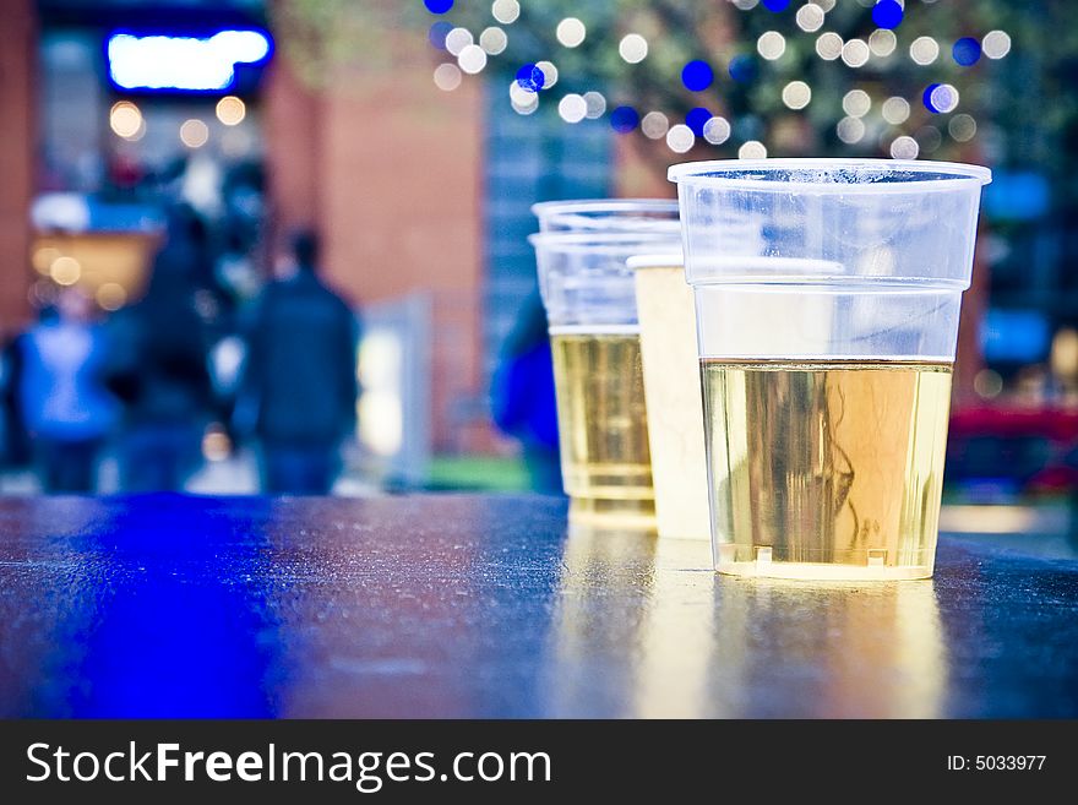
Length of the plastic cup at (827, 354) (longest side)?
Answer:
Roughly 118mm
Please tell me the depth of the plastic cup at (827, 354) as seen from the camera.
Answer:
Roughly 650mm
